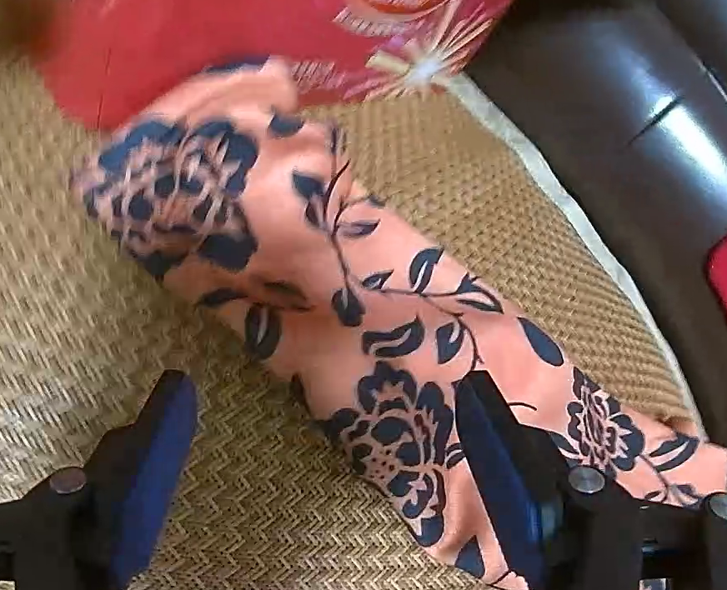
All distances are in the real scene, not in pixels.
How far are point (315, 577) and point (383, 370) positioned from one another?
9.1cm

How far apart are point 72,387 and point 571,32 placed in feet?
1.52

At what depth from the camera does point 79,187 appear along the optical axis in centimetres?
21.0

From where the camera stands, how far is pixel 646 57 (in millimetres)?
381

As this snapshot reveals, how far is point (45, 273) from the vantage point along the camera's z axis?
18.9cm

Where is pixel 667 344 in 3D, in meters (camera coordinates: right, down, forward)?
(0.296, 0.054, 0.437)

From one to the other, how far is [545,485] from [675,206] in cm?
42.5

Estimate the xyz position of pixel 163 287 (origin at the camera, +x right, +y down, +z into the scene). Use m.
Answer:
(-0.086, -0.002, 0.212)

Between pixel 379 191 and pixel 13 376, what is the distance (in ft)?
0.72

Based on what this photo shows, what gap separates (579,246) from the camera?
1.295 feet

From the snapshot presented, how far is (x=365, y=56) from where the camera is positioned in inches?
11.27

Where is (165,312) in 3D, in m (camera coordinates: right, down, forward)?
(-0.084, 0.009, 0.208)

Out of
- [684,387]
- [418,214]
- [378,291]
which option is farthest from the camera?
[684,387]

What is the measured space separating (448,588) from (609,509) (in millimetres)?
163

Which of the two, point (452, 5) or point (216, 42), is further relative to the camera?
point (452, 5)

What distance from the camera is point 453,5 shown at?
287 mm

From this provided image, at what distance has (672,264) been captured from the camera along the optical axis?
419 mm

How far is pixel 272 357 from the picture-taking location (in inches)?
8.40

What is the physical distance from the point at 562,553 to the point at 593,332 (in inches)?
12.18

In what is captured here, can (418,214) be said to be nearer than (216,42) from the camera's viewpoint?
No

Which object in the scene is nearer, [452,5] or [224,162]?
[224,162]

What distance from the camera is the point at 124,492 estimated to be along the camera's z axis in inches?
2.94

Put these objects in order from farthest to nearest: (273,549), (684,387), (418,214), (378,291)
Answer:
(684,387), (418,214), (378,291), (273,549)
